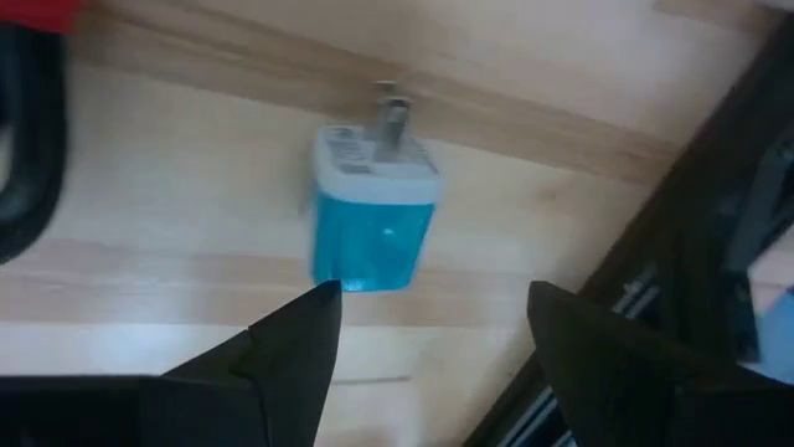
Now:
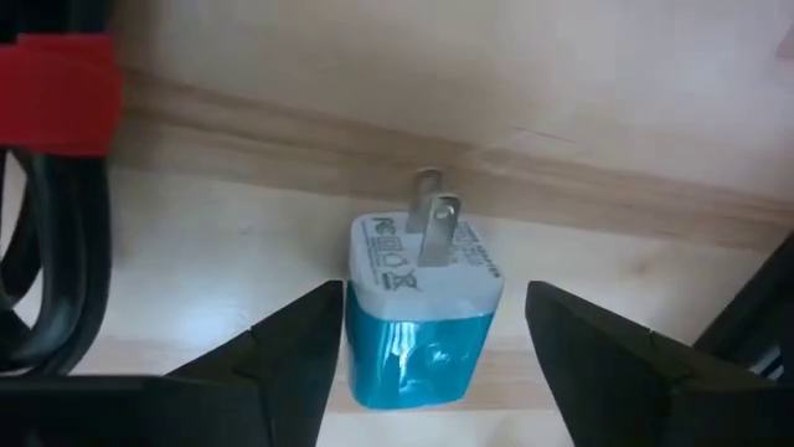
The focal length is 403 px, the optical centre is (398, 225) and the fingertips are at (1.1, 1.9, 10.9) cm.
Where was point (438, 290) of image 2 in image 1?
[389, 179]
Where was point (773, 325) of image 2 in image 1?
[652, 251]
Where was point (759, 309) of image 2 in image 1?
[643, 236]
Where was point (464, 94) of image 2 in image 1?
[403, 18]
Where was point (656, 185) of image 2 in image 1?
[560, 118]
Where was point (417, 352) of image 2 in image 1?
[369, 230]
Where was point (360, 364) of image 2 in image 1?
[318, 239]
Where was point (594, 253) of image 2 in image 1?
[510, 178]
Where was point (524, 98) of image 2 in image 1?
[452, 26]
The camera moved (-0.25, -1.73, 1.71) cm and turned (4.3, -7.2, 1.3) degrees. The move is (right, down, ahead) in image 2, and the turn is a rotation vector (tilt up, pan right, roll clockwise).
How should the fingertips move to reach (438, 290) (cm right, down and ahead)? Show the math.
Match in image 1: (389, 179)
Lens distortion: small
Without the rotation = (389, 179) rotated by (-4.3, 7.2, -1.3) degrees = (439, 209)
Parallax in y = 209 − 290 = -81 px
Pixels from centre = 209 − 225 = -16 px
Depth = (focal length × move down − pixels from centre × move ahead) / parallax = (403 × (-1.73) − (-16) × 1.71) / (-81) = (-697.19 − (-27.36)) / (-81) = -669.83 / (-81) = 8.3 cm
Right of the camera = (x − centre x) × depth / focal length = (438 − 398) × 8.3 / 403 = 0.8 cm
Down from the camera = (y − centre y) × depth / focal length = (290 − 225) × 8.3 / 403 = 1.3 cm
Offset = (right, down, depth) − fingertips = (0.8, 1.3, 8.3) − (1.1, 1.9, 10.9) = (-0.3, -0.6, -2.6) cm
If I closed now, would that point be between the fingertips? maybe
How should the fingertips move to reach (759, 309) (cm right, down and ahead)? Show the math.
Match in image 1: (643, 236)
Lens distortion: small
Without the rotation = (643, 236) rotated by (-4.3, 7.2, -1.3) degrees = (721, 262)
Parallax in y = 262 − 309 = -47 px
Pixels from centre = 262 − 225 = 37 px
Depth = (focal length × move down − pixels from centre × move ahead) / parallax = (403 × (-1.73) − 37 × 1.71) / (-47) = (-697.19 − 63.27) / (-47) = -760.46 / (-47) = 16.2 cm
Right of the camera ≈ 14.7 cm
Down from the camera ≈ 3.4 cm
Offset = (right, down, depth) − fingertips = (14.7, 3.4, 16.2) − (1.1, 1.9, 10.9) = (13.6, 1.5, 5.3) cm
If I closed now, would that point be between the fingertips? no
